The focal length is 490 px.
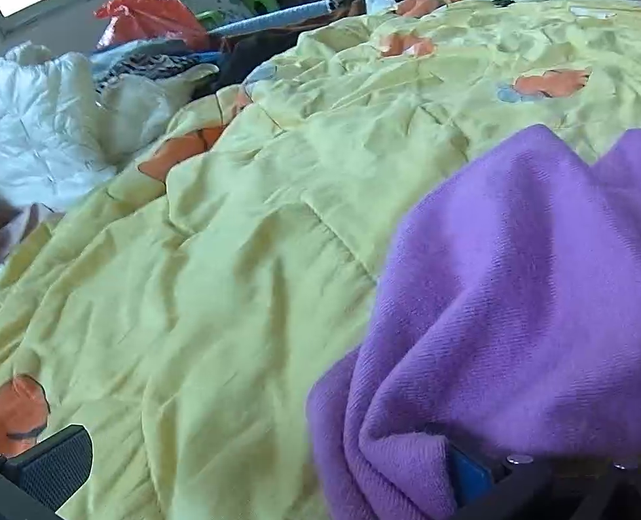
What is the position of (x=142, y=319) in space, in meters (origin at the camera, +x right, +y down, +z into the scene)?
(-0.089, 0.029, 0.231)

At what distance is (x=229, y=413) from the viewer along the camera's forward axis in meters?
0.17

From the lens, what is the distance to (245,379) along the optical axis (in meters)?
0.18

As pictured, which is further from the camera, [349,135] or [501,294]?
[349,135]

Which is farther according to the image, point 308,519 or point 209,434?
point 209,434

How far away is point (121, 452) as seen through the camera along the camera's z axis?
0.550 feet

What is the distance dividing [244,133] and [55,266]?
19.2 cm

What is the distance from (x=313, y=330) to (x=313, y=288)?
2.6cm

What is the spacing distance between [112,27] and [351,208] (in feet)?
4.30

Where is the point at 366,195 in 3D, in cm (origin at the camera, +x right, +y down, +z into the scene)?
(2.5, -3.5, 26.7)

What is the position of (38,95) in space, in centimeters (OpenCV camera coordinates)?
(-31.0, -19.8, 46.3)

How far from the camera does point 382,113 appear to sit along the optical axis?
13.63 inches

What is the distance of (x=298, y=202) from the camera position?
27.9cm

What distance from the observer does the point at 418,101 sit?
13.87 inches

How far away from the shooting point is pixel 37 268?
0.31m

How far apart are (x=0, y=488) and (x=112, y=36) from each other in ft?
4.68

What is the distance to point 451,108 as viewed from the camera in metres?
0.33

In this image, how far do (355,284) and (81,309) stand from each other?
0.530ft

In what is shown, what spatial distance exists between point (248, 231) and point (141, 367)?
9.0cm

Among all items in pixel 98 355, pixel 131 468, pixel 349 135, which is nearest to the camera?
pixel 131 468

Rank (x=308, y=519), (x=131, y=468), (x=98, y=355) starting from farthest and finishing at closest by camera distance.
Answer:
(x=98, y=355)
(x=131, y=468)
(x=308, y=519)

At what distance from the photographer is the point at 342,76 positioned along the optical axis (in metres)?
0.44
